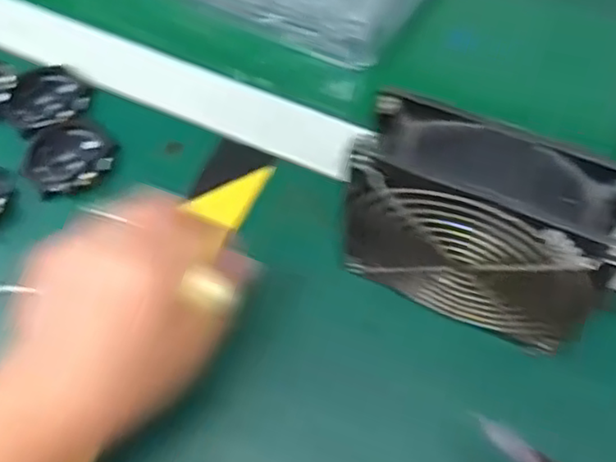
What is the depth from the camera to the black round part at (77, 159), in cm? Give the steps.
Edge pixels: (24, 159), (117, 159)
True span across the line of sight ≈ 5.8 cm
Apparent span = 117 - 24 = 93 px
Focal length ≈ 660 px
Distance = focal length × true span / apparent span = 660 × 5.8 / 93 = 41.2 cm
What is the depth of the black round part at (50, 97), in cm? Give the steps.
Edge pixels: (9, 101), (91, 101)
True span across the line of sight ≈ 5.4 cm
Apparent span = 91 - 9 = 82 px
Distance = focal length × true span / apparent span = 660 × 5.4 / 82 = 43.5 cm
